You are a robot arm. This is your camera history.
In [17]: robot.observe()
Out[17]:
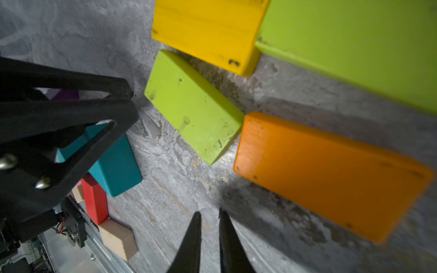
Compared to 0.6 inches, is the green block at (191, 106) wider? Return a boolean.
true
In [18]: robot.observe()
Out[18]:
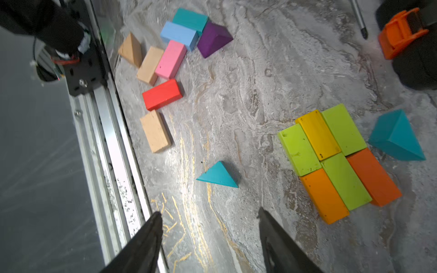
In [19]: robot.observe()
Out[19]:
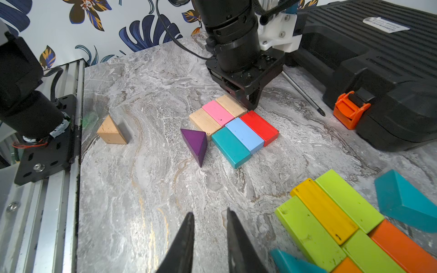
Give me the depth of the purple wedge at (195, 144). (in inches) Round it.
The z-distance from the camera to the purple wedge at (195, 144) is 9 inches.
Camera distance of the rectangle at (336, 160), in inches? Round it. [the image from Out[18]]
Along the camera's viewing axis, the rectangle at (336, 160) is 8 inches out.
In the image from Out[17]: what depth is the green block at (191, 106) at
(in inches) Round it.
The green block at (191, 106) lies at roughly 3 inches from the camera.
